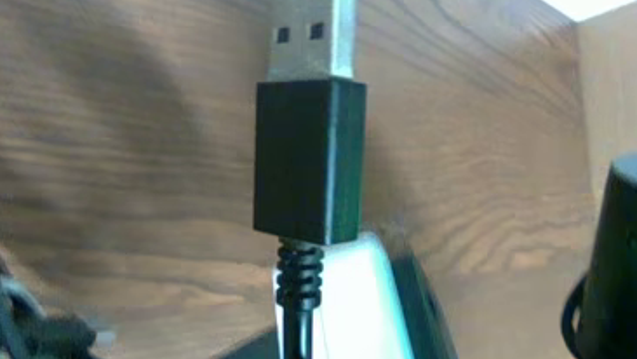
the spot at (423, 77) camera depth: 22 inches
the spot at (528, 305) vs the spot at (164, 244) farther: the spot at (528, 305)
the spot at (561, 47) / the spot at (528, 305) distance: 15 inches
the spot at (580, 192) depth value: 31 inches
the spot at (618, 84) distance from viewpoint: 32 inches
range to the spot at (561, 47): 32 inches
depth reading for the spot at (140, 349): 12 inches
